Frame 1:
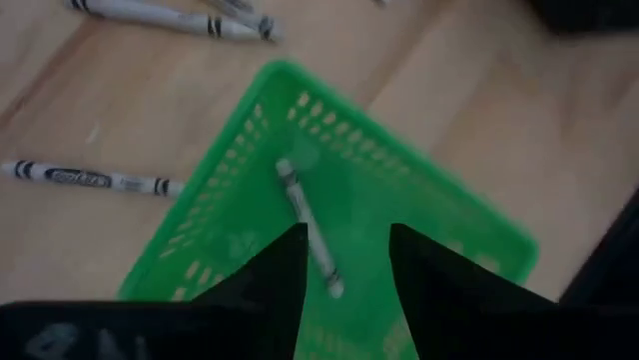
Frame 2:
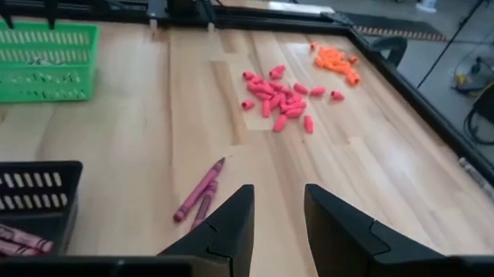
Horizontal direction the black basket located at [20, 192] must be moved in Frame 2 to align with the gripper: right.
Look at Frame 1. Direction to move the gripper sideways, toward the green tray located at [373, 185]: right.
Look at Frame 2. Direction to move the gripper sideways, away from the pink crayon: right.
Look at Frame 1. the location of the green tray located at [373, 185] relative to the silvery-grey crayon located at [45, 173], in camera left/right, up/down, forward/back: 16 cm to the right, 1 cm down and 3 cm forward
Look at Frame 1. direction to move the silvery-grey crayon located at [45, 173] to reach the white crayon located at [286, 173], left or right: right
